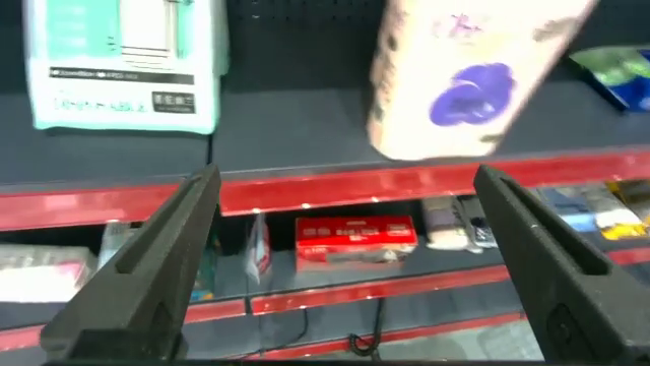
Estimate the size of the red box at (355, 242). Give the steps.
True size ≈ 23.6 cm
Endpoints: (297, 244), (417, 240)
Size in the image = √((417 - 297)² + (244 - 240)²) = 120 px
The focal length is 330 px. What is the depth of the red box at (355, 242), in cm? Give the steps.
Distance from the camera = focal length × true size / size in the image = 330 × 23.6 / 120 = 64.9 cm
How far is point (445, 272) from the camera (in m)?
0.754
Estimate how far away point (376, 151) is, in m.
0.383
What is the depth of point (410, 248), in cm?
67.3
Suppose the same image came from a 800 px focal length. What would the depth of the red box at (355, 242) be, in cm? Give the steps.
Distance from the camera = focal length × true size / size in the image = 800 × 23.6 / 120 = 157.3 cm
